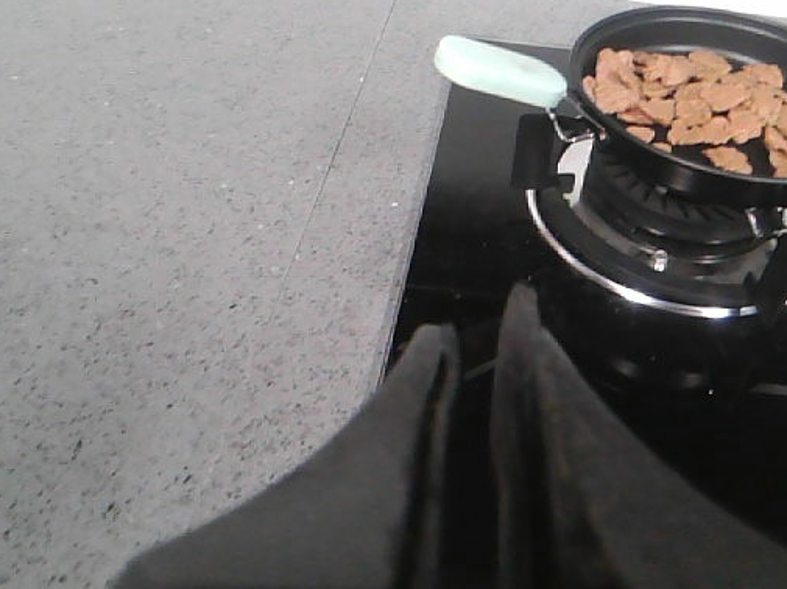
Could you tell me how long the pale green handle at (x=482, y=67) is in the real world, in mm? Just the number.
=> 62
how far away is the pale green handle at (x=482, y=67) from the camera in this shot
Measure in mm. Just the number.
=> 330
